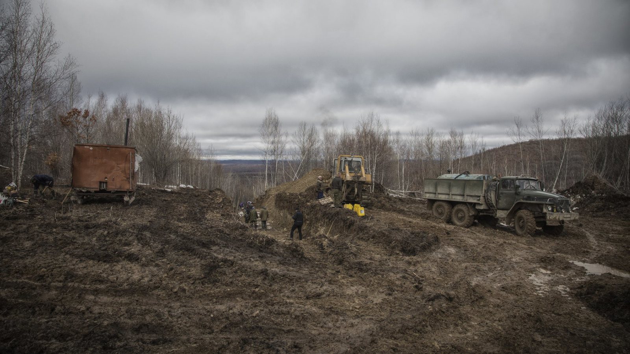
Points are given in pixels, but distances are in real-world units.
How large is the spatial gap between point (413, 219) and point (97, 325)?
12406mm

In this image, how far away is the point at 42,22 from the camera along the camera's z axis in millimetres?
16891

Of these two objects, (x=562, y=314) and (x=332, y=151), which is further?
(x=332, y=151)

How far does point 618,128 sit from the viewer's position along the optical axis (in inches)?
1061

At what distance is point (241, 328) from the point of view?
14.9ft

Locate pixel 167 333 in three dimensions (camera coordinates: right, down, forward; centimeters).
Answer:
(-192, 203, 426)

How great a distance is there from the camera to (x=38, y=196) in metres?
14.3

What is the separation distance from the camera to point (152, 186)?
88.4 ft

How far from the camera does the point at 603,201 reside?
18906 mm

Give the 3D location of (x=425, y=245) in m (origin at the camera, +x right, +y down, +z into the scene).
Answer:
(3.18, 1.97, 9.45)

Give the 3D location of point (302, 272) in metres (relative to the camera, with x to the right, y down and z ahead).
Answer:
(-0.26, 2.06, 7.10)

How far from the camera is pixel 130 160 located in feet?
45.9

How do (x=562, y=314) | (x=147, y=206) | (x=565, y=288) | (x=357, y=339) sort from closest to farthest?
(x=357, y=339) → (x=562, y=314) → (x=565, y=288) → (x=147, y=206)

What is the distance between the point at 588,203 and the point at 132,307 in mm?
23848

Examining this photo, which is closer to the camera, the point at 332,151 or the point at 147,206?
the point at 147,206

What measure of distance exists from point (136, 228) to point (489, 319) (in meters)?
9.45

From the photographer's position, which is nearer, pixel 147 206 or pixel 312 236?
pixel 312 236

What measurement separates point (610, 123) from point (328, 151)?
28357 millimetres

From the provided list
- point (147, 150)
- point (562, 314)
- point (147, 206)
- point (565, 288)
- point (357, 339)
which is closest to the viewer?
point (357, 339)

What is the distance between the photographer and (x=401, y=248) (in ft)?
29.7

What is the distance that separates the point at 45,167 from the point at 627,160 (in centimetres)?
4510

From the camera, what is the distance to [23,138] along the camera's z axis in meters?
18.2

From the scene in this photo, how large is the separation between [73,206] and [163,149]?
22876 mm
